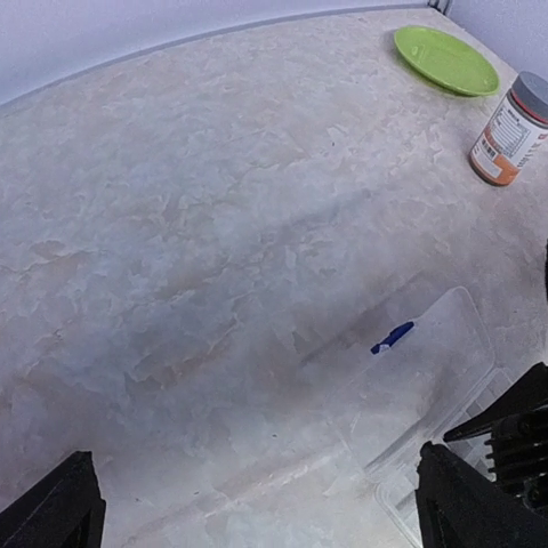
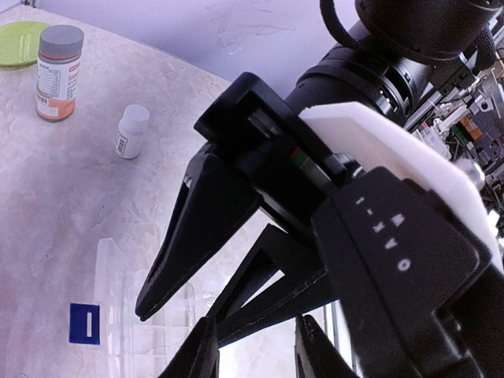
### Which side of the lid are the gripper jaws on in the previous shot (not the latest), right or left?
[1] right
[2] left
[2]

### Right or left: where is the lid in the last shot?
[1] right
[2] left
[2]

